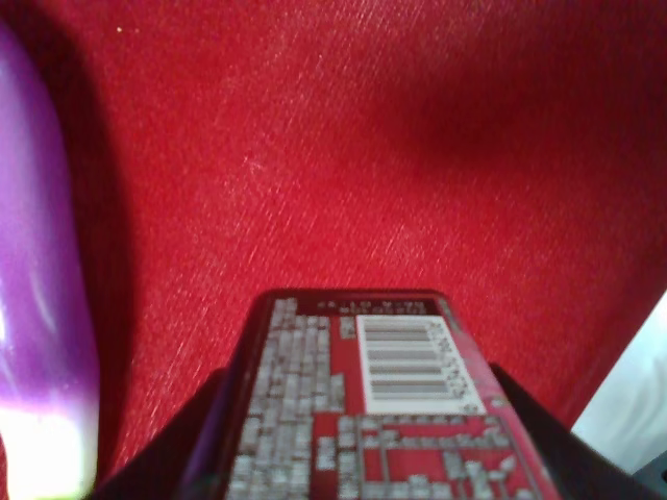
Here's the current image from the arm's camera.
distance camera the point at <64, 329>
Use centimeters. Approximately 21.1 cm.
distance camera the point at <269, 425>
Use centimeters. Approximately 8.1 cm.
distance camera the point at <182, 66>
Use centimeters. Approximately 23.4 cm.
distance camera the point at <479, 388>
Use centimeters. Approximately 9.2 cm.
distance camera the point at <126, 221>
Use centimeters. Approximately 24.1 cm.
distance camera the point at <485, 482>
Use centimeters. Approximately 7.3 cm.
